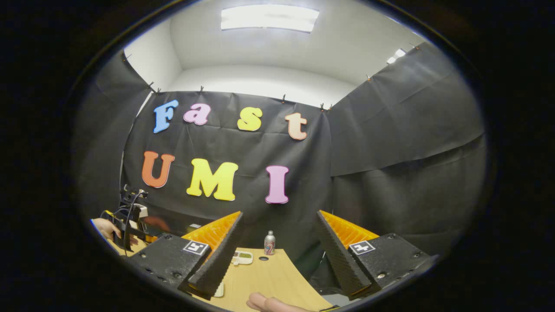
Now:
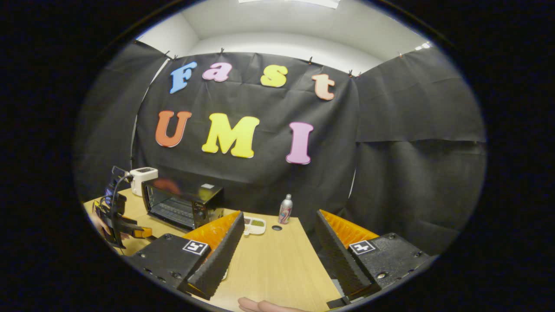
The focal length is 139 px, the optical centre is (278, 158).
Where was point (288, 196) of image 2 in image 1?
[270, 233]
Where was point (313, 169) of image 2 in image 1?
[291, 207]
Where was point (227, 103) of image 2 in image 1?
[207, 148]
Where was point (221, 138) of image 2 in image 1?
[204, 183]
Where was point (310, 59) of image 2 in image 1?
[283, 97]
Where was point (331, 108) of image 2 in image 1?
[304, 147]
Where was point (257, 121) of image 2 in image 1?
[236, 167]
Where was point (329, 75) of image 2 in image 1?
[301, 113]
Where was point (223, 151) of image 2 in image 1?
[207, 194]
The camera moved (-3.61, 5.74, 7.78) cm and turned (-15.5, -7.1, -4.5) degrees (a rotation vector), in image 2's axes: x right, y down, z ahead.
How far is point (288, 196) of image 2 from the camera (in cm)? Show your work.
In image 1: (270, 233)
Lens distortion: too large to triangulate
Estimated depth: about 71.5 cm
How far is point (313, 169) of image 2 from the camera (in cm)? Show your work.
In image 1: (291, 207)
Lens distortion: too large to triangulate
Estimated depth: about 90.4 cm
